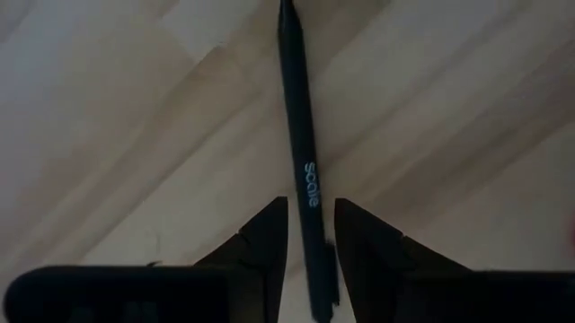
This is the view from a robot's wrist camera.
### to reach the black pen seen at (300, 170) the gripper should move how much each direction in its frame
left by 0.6 centimetres, up by 1.3 centimetres, forward by 1.3 centimetres

